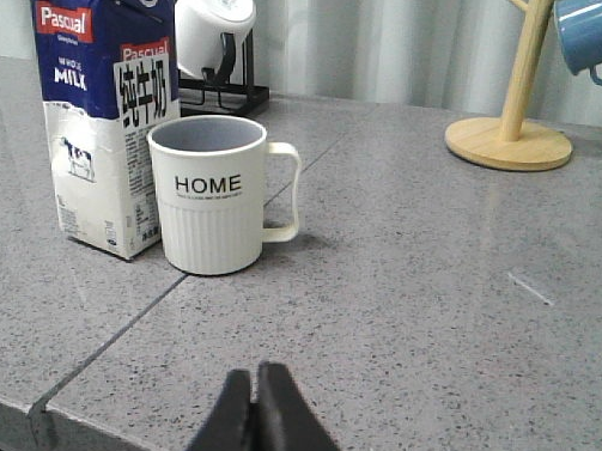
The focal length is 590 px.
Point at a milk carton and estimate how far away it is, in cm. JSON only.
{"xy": [104, 31], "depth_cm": 36.2}
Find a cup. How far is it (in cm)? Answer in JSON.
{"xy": [207, 158], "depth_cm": 37.6}
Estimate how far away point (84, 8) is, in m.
0.357
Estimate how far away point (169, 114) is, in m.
0.430
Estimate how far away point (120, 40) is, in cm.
37.3
